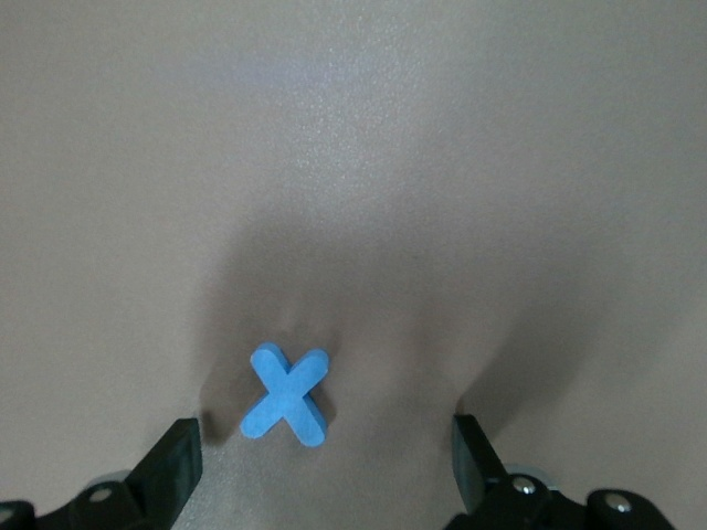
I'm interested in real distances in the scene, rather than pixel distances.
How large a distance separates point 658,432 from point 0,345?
0.230m

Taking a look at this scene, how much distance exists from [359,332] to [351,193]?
0.152 feet

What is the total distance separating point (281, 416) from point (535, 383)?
0.283 ft

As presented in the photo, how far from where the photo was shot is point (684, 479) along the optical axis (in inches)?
5.68

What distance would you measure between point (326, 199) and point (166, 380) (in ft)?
0.278

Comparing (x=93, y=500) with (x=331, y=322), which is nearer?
(x=93, y=500)

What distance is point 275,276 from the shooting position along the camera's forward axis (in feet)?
0.471

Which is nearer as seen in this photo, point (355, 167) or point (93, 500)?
point (93, 500)

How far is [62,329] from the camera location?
0.487ft

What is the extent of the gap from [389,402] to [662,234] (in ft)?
0.343

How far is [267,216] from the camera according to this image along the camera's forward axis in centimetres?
14.1

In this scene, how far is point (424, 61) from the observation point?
13.3 centimetres

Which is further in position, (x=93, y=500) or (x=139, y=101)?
(x=139, y=101)

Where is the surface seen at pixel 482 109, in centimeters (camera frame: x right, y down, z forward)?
(4.0, -5.0, 13.4)

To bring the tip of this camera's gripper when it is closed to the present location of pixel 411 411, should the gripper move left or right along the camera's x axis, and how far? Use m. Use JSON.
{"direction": "right", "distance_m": 0.030}

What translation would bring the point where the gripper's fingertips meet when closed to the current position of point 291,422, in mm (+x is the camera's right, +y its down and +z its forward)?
(-11, -8, -21)

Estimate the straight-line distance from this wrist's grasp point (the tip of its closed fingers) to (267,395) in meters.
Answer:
0.033

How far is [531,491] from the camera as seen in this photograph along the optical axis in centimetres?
10.0

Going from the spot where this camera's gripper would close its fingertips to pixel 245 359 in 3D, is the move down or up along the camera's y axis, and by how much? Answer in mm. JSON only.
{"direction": "up", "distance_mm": 28}

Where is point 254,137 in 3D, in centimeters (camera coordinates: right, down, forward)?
(-3.3, -4.2, 13.8)

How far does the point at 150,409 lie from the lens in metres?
0.151

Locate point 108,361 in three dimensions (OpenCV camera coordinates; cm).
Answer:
(-8.7, 3.3, 14.9)

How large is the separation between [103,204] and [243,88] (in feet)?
0.201

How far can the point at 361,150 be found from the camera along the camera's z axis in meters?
0.138

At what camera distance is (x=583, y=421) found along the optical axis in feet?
0.473
